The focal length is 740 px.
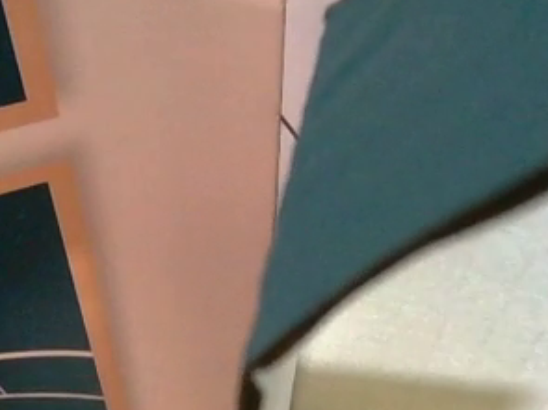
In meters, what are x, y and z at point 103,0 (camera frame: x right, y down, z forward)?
(-0.064, -0.076, 0.273)

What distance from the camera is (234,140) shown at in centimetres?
34.8

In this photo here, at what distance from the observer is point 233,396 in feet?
1.652

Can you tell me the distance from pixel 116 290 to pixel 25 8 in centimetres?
16.7

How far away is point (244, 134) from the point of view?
0.348 meters

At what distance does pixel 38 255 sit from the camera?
13.44 inches

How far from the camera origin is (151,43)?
0.295 m

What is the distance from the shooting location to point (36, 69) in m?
0.280

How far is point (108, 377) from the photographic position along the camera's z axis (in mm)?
429

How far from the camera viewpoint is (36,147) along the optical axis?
0.992 feet

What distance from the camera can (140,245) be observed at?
36.8 centimetres

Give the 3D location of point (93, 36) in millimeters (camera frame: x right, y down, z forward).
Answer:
(-69, -65, 281)

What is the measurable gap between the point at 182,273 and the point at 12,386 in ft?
0.376

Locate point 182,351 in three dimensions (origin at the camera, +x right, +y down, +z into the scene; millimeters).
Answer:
(-56, 90, 444)

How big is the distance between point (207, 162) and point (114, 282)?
0.084 m

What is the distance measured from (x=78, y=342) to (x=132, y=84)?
0.536 ft
